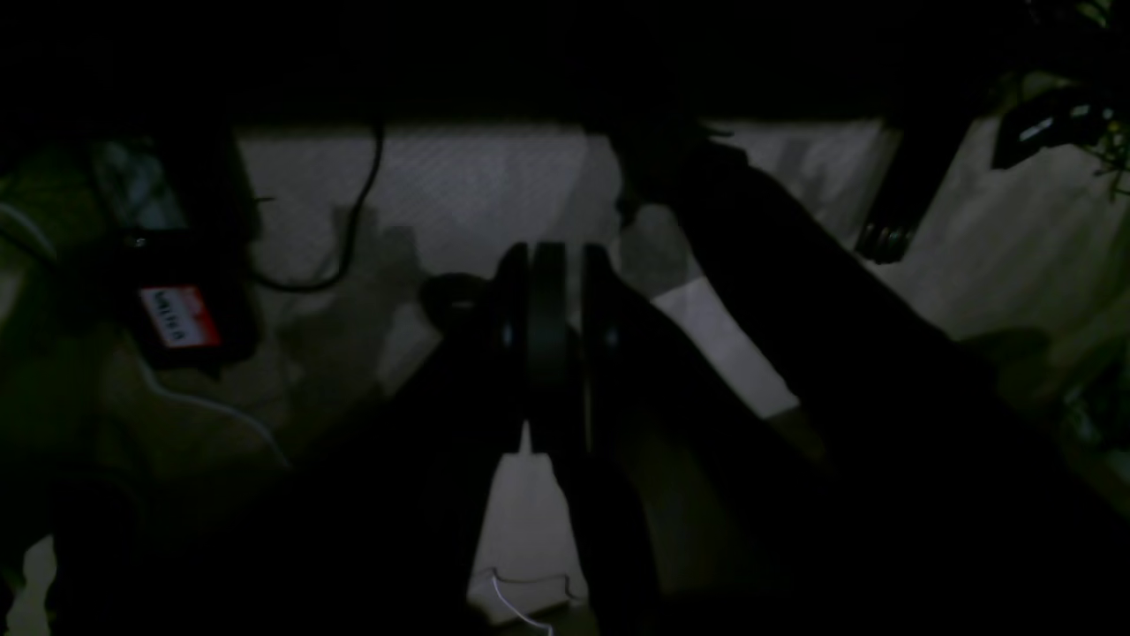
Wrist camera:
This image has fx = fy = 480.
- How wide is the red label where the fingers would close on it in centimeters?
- 4.4 centimetres
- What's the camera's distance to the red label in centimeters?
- 38.1 centimetres
